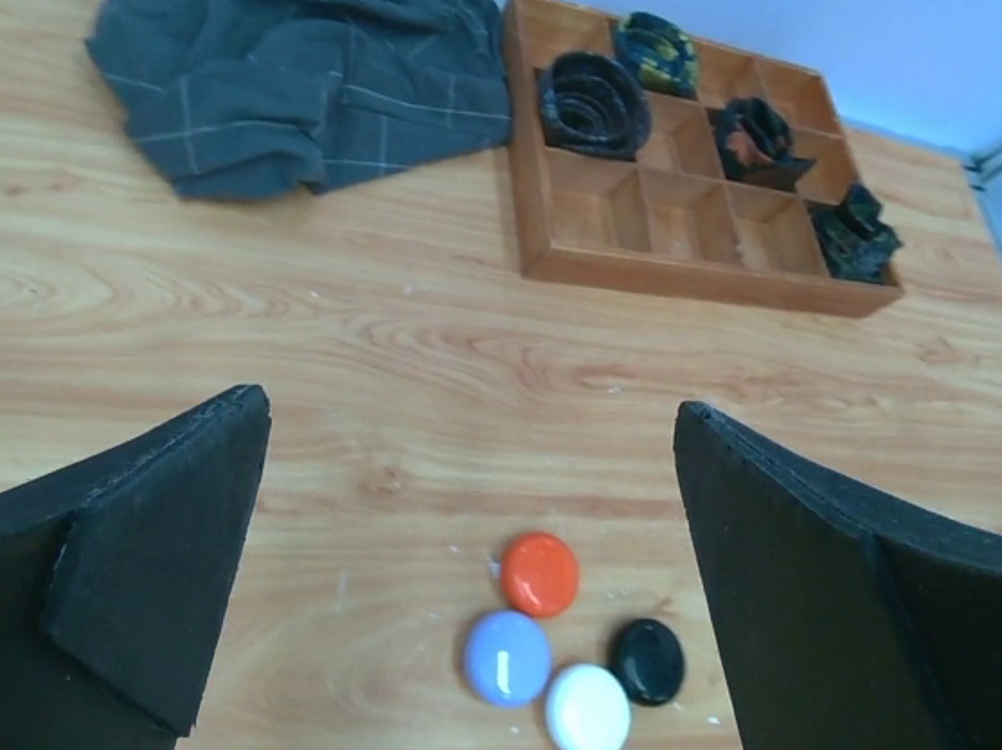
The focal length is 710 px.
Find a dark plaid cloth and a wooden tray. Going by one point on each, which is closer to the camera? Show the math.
Dark plaid cloth: pixel (276, 49), depth: about 45.1 cm
Wooden tray: pixel (760, 247), depth: about 63.0 cm
Comparison: 45.1 < 63.0
Closer to the camera: dark plaid cloth
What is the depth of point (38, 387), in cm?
37.9
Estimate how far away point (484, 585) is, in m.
0.417
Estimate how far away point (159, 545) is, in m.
0.103
